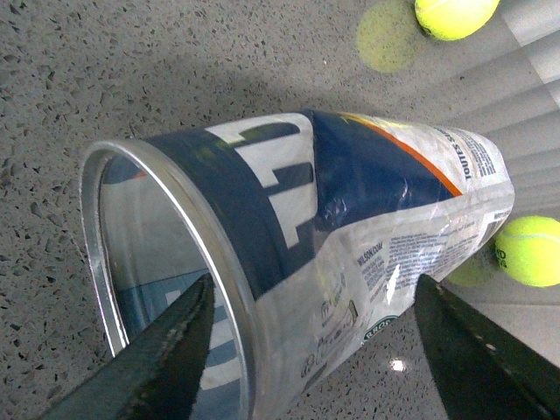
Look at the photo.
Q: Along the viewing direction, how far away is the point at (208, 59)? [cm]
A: 15.3 centimetres.
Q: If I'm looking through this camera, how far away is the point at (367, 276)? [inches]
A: 4.4 inches.
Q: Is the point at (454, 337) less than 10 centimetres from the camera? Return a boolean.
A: True
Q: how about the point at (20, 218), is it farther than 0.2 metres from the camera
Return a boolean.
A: False
